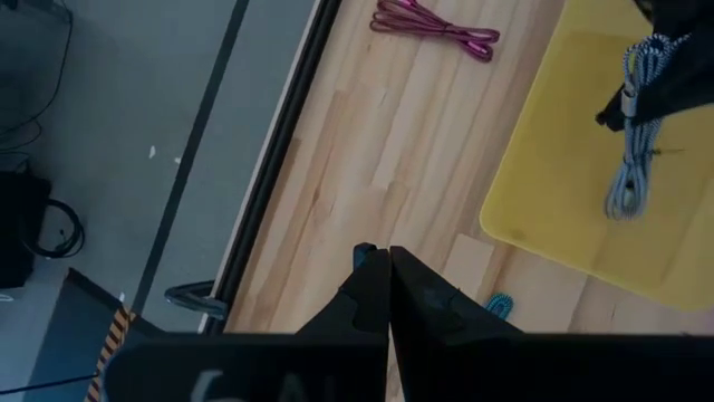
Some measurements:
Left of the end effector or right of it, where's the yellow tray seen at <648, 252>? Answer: Right.
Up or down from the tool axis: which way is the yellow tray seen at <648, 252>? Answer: Down.
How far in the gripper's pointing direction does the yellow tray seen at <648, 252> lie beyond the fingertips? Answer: 8.5 inches.
